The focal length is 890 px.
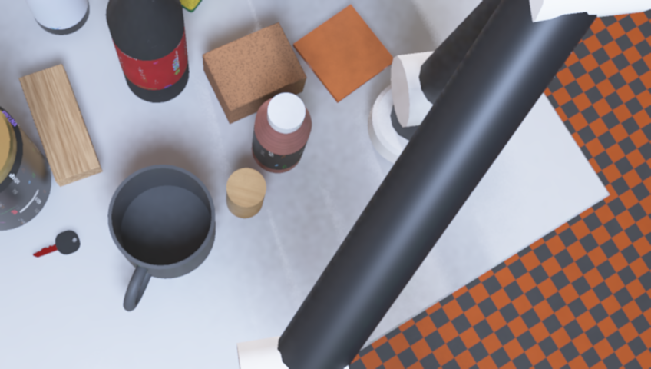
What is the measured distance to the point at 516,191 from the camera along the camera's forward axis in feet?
2.782

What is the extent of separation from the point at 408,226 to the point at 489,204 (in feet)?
1.232

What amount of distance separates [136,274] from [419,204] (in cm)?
32.8

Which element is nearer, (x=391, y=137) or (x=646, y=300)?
(x=391, y=137)

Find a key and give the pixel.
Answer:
[61,244]

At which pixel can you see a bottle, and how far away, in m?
(281, 133), 0.725 m

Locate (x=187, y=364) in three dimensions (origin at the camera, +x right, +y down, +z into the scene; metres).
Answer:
(-0.121, 0.157, 0.781)

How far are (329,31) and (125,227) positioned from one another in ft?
0.877

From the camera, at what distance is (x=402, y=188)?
1.578 feet

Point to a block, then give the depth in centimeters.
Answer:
(60, 125), 78.8 centimeters

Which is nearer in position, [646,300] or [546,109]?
[546,109]

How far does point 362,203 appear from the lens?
32.62 inches

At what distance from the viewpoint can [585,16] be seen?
1.432 ft

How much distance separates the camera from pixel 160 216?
0.801m

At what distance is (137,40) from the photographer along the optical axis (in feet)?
2.236

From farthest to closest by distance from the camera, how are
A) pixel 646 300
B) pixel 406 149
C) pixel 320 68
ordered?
pixel 646 300
pixel 320 68
pixel 406 149

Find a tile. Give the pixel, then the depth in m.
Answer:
(343,53), 0.850 m

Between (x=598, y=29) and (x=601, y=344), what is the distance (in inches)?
21.69

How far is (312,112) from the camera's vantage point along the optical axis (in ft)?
2.760

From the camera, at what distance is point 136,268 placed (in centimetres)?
72.9

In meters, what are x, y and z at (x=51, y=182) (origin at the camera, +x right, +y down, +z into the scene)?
(-0.244, -0.002, 0.791)
